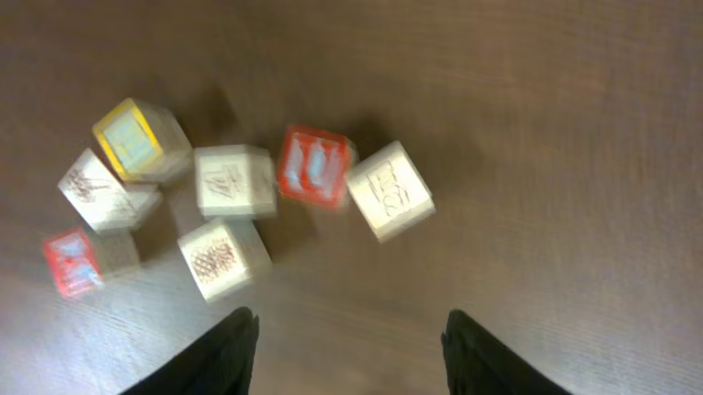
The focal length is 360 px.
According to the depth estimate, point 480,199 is 19 cm from the camera.
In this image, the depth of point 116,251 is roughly 21 cm.
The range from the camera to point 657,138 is 17 cm.
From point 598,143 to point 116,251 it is 27 cm.
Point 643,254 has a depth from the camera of 17 cm.
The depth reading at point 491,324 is 19 cm.
